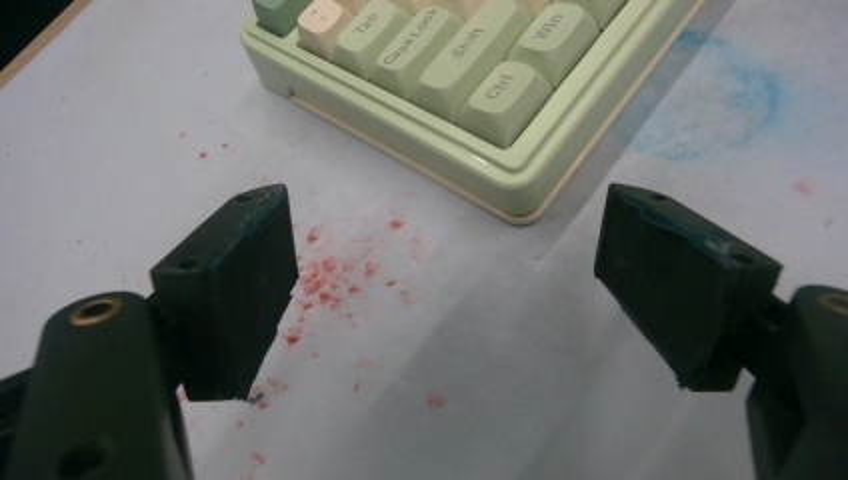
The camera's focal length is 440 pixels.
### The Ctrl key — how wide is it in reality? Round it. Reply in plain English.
The Ctrl key: about 0.02m.

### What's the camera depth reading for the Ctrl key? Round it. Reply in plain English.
About 0.12m from the camera.

